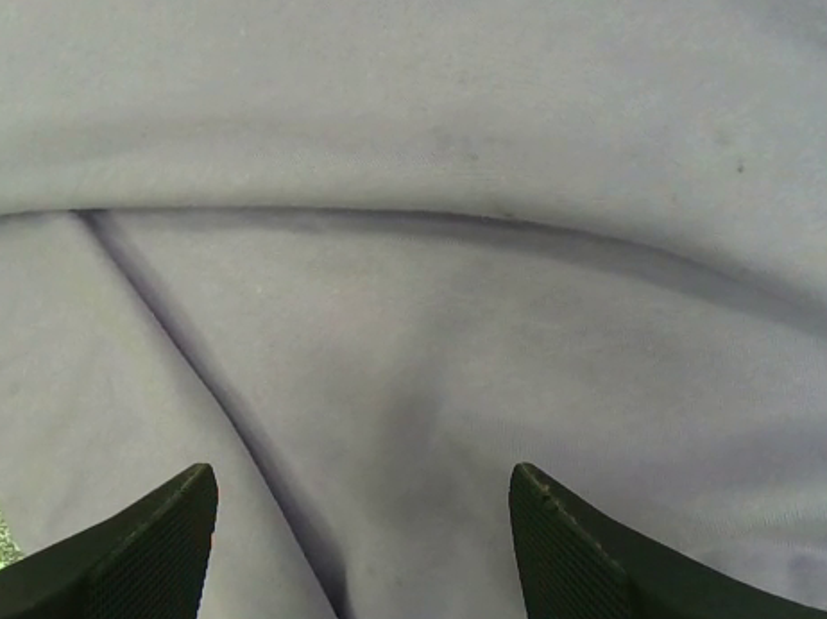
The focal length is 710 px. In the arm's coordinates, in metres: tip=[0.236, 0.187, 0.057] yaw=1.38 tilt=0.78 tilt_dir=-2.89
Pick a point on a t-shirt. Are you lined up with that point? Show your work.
T-shirt: at (357, 233)
Going straight down, the gripper lands at: (429, 431)
Offset right in the image ≈ -0.020 m
Offset up in the image ≈ 0.052 m
Image right, in the arm's axes = (cos(yaw), sin(yaw)) = (cos(1.38), sin(1.38)) = (0.190, 0.982)
Image up, in the arm's axes = (-sin(yaw), cos(yaw)) = (-0.982, 0.190)
Move = offset right * image right + offset up * image up = -0.020 * (0.190, 0.982) + 0.052 * (-0.982, 0.190) = (-0.055, -0.010) m
Goal = tip + move = (0.236, 0.187) + (-0.055, -0.010) = (0.181, 0.177) m
Distance to move = sqrt((-0.055)^2 + (-0.010)^2) = 0.056 m
Lined up (within 0.02 m)? 0.056 >= 0.02, so no
